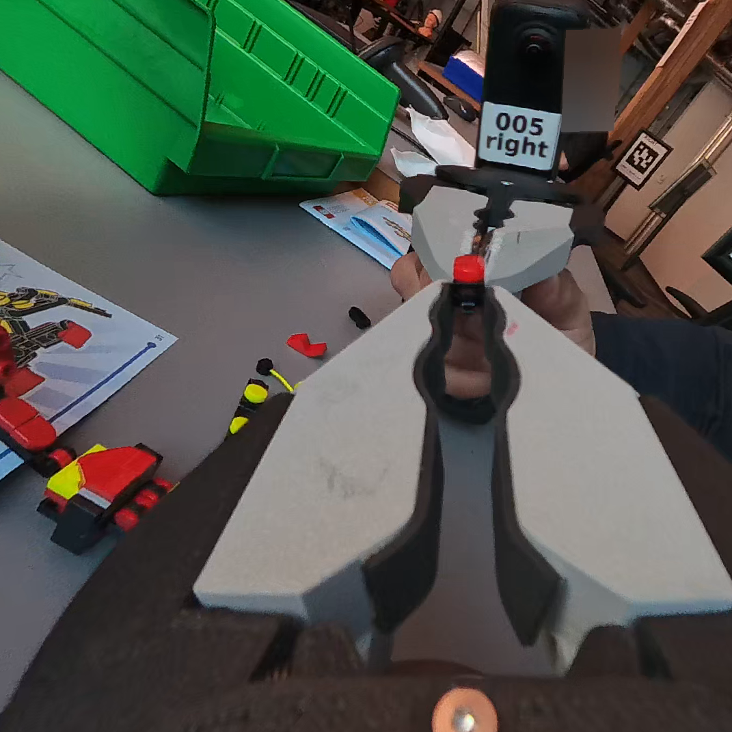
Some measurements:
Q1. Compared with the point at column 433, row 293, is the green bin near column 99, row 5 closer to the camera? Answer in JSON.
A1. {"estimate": false}

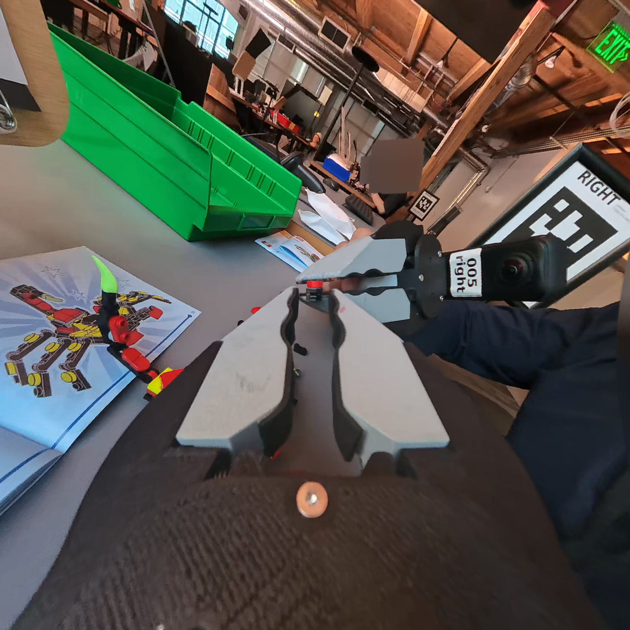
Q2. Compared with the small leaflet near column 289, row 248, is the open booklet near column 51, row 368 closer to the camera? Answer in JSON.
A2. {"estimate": true}

